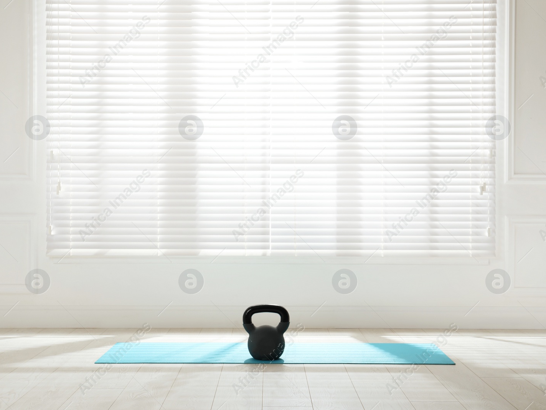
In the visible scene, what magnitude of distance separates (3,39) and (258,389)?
286 cm

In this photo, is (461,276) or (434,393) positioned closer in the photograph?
(434,393)

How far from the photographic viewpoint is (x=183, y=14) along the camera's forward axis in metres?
3.16

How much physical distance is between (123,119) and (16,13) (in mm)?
1021

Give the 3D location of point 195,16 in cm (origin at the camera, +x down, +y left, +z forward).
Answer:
(-130, 53, 315)

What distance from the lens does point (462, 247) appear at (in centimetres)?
320

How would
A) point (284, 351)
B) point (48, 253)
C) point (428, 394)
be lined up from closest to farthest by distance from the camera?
point (428, 394) < point (284, 351) < point (48, 253)

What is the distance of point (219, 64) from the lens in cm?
317

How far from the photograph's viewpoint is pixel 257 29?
125 inches

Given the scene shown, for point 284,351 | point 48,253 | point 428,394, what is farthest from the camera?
point 48,253

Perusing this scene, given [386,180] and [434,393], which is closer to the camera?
[434,393]

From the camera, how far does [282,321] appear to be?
2.42 meters

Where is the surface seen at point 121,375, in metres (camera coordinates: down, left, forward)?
(0.82, 0.73, 2.20)

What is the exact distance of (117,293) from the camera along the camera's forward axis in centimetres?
317

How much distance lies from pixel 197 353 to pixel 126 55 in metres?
2.04

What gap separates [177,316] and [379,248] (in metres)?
1.48

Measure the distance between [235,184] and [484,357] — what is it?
6.05ft

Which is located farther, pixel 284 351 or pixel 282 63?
pixel 282 63

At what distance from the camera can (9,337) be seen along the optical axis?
2.88 metres

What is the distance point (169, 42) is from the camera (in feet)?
10.4

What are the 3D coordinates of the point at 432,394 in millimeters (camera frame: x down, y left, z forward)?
(822, -692, 1996)

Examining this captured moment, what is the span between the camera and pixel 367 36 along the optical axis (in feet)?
10.5

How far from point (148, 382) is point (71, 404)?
349 millimetres
